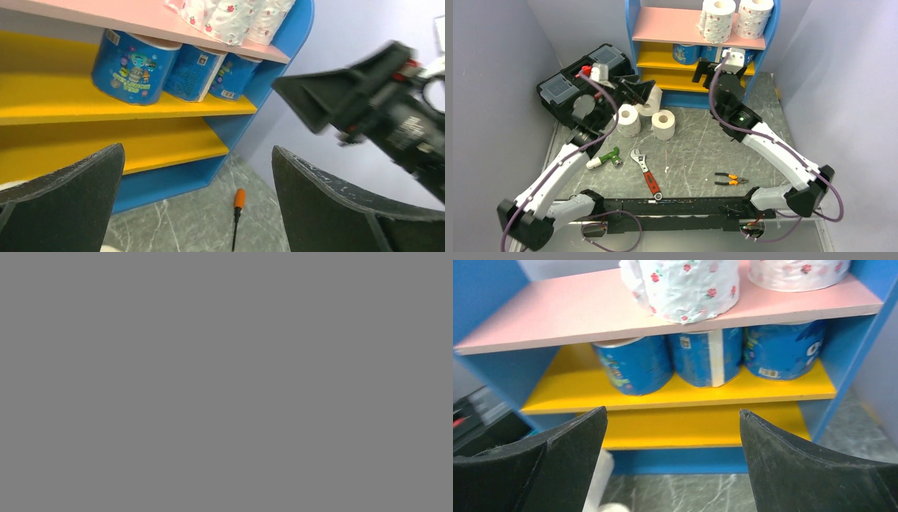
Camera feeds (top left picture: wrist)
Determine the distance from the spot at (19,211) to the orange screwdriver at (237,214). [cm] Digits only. 68.5
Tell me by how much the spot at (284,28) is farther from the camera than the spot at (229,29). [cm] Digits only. 16.1
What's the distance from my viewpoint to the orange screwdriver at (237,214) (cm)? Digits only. 71.0
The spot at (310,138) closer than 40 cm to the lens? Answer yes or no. No
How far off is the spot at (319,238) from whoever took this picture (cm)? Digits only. 9.1
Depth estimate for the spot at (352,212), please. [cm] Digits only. 7.2
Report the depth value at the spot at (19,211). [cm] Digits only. 6.4
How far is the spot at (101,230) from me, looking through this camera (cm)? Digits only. 11.8
